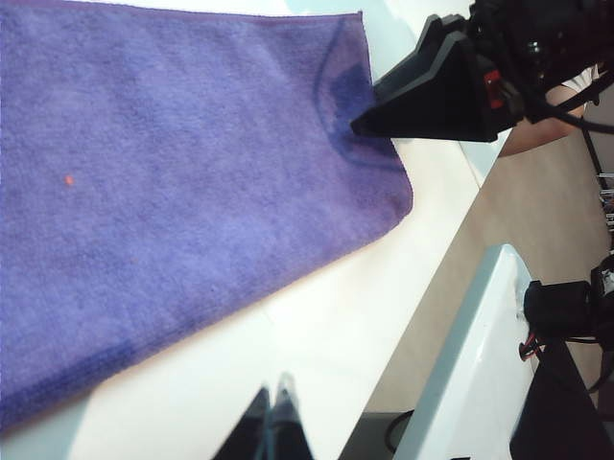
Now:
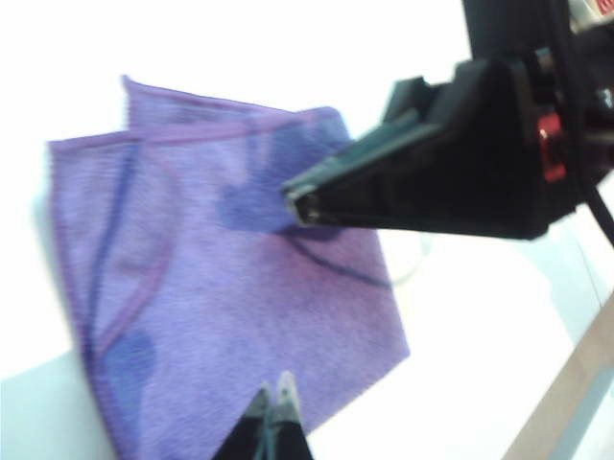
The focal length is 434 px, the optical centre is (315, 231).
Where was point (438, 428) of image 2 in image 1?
[302, 367]
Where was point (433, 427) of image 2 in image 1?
[294, 369]
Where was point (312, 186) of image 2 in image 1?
moved
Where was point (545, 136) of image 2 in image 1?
moved
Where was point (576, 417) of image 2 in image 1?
[465, 303]
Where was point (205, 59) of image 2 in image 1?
out of view
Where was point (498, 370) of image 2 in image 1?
[371, 281]
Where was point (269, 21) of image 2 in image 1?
out of view
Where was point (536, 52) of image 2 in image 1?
moved
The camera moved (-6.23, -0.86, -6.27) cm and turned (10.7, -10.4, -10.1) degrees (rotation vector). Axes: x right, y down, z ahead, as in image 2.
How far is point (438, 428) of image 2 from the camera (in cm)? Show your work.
Match in image 1: (302, 367)
Lens distortion: small
Without the rotation = (302, 367) rotated by (-10.7, 10.4, 10.1) degrees = (350, 466)
Parallax in x = 350 - 438 = -88 px
Pixels from centre = 350 - 315 = 35 px
Depth = (focal length × move right - pixels from centre × move ahead) / parallax = (434 × (-6.23) - 35 × (-6.27)) / (-88) = (-2703.82 - (-219.45)) / (-88) = -2484.37 / (-88) = 28.2 cm
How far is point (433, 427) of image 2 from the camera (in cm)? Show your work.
Match in image 1: (294, 369)
Lens distortion: small
Without the rotation = (294, 369) rotated by (-10.7, 10.4, 10.1) degrees = (341, 466)
Parallax in x = 341 - 433 = -92 px
Pixels from centre = 341 - 315 = 26 px
Depth = (focal length × move right - pixels from centre × move ahead) / parallax = (434 × (-6.23) - 26 × (-6.27)) / (-92) = (-2703.82 - (-163.02)) / (-92) = -2540.8 / (-92) = 27.6 cm
